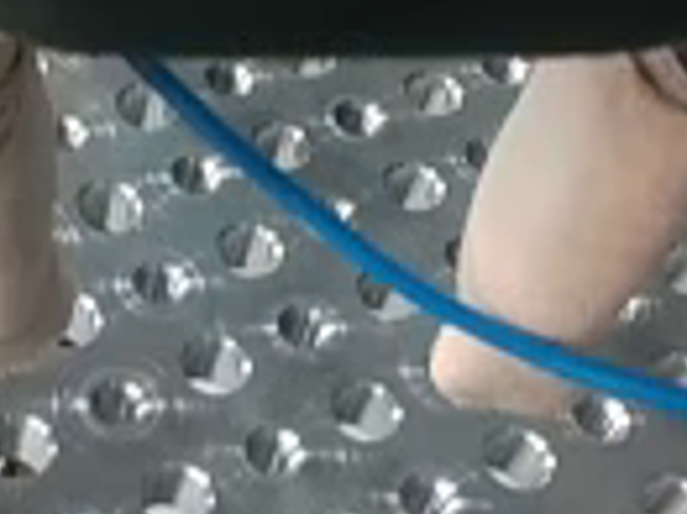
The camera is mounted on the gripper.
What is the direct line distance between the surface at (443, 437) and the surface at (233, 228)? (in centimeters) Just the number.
4.1

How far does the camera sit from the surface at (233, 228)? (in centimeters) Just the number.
21.9

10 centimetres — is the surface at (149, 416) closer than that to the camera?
Nope.

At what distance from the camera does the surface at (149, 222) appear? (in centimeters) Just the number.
21.5

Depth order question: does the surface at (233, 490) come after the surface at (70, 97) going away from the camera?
Nope.

